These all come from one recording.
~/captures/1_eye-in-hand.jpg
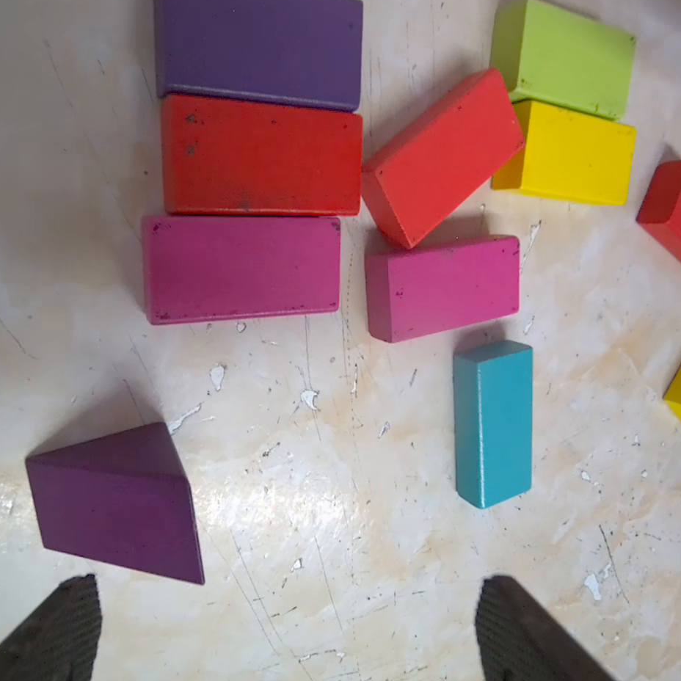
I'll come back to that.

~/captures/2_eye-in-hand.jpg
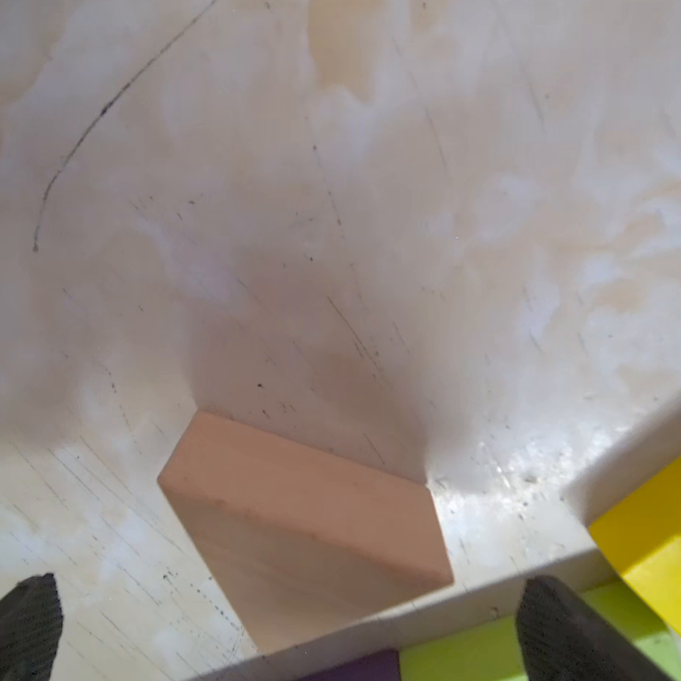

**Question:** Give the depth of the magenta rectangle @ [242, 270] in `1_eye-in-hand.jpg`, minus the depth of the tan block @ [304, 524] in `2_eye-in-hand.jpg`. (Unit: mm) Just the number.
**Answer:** 55

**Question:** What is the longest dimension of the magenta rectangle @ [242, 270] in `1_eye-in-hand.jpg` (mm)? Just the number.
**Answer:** 61

